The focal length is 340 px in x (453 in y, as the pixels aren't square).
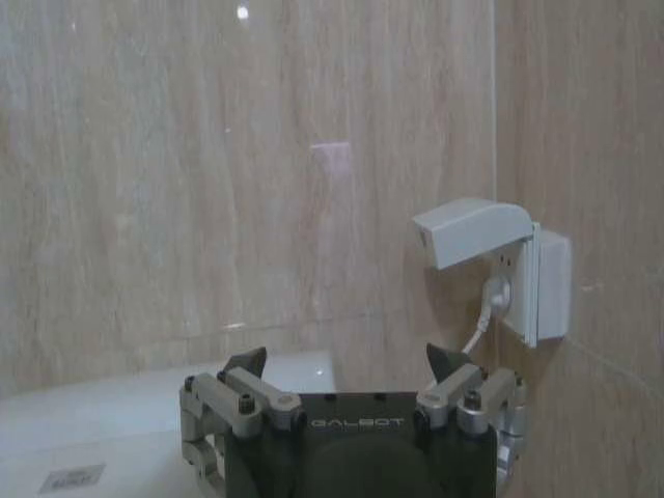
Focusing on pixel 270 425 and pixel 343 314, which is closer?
pixel 270 425

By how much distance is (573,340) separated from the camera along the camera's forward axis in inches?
13.55

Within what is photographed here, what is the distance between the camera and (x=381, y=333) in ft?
1.49

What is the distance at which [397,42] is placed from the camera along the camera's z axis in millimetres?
422

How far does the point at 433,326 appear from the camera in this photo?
18.17 inches

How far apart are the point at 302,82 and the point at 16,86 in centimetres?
34.1

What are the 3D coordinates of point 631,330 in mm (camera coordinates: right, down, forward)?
(252, 49, 284)

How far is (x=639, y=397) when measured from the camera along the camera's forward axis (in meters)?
0.28

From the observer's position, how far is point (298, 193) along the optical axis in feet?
1.43

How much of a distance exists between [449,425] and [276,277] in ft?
1.12

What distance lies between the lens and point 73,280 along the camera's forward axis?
1.414 feet

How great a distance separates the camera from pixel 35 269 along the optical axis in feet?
1.40

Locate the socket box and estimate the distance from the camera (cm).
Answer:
(498, 265), 40.2 cm

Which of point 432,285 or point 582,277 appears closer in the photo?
point 582,277

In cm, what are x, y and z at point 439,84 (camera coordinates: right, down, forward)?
(13.4, -16.4, 43.1)

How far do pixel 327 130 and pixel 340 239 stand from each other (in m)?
0.11

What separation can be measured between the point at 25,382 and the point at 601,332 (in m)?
0.68

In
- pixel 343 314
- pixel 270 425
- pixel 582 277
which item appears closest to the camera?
pixel 270 425
